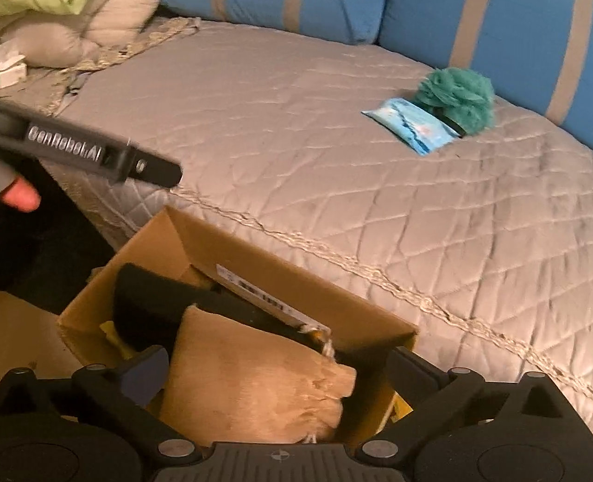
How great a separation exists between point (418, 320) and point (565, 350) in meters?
0.160

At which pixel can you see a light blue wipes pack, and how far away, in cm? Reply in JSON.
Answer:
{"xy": [412, 125], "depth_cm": 42.0}

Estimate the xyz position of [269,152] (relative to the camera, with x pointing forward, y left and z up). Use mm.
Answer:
(389, 30, 102)

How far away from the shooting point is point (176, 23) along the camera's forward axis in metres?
0.719

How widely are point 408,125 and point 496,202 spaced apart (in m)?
0.151

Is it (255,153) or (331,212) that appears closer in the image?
(331,212)

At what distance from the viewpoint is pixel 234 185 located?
359mm

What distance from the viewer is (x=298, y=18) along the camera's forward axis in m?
0.660

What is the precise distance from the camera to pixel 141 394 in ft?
0.341

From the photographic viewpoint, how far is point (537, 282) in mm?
285

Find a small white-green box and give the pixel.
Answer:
(1, 68)

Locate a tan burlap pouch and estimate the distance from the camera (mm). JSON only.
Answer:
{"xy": [256, 389], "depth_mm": 196}

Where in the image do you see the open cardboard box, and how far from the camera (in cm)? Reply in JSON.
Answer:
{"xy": [237, 268], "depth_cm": 30.1}

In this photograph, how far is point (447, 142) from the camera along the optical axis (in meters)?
0.411

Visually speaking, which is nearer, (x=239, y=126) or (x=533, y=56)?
(x=239, y=126)

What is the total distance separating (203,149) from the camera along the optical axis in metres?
0.394

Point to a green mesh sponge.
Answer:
[458,97]

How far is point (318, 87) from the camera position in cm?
50.5

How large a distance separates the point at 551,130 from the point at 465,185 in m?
0.300

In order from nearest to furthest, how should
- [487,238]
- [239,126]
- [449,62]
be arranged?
[487,238] < [239,126] < [449,62]

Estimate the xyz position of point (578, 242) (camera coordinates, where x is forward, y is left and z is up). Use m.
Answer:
(0.320, -0.345, 0.005)

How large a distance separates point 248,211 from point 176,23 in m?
0.695
